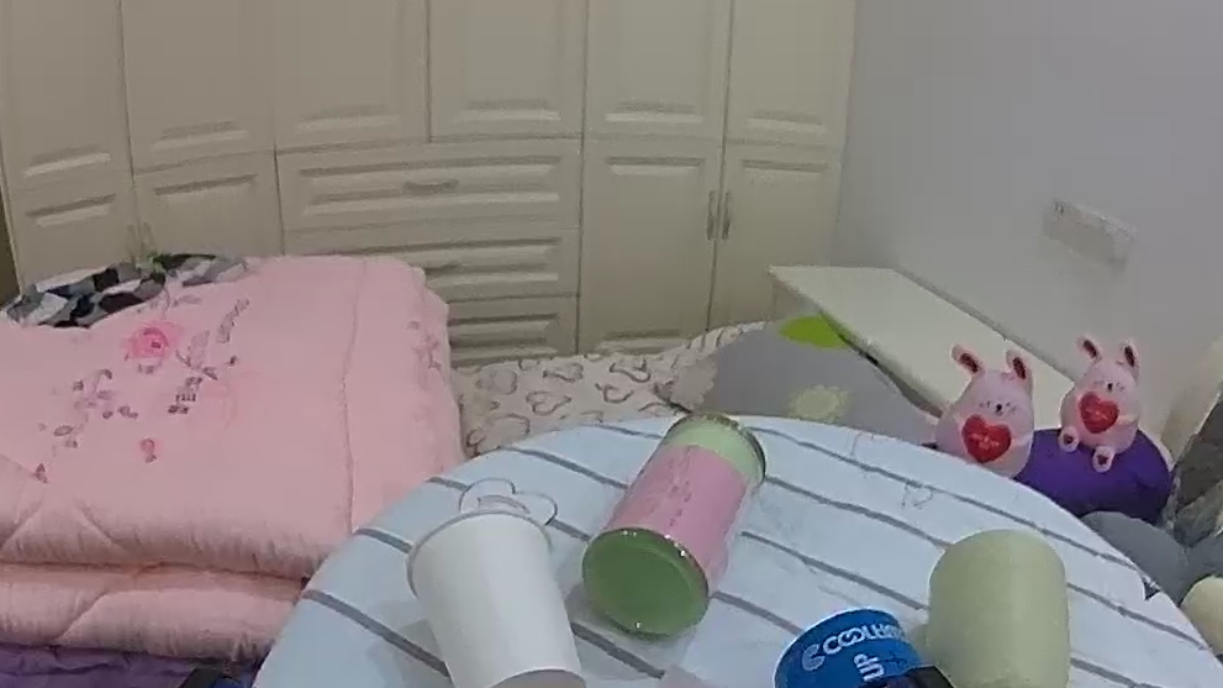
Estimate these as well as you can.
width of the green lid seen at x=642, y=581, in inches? ~2.6 in
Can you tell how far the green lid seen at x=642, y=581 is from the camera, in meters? ~0.364 m
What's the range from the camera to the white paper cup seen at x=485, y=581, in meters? ~0.325 m
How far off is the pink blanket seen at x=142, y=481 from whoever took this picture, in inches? ~29.9 in
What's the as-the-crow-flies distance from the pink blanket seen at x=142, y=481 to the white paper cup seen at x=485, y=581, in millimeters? ~614 mm
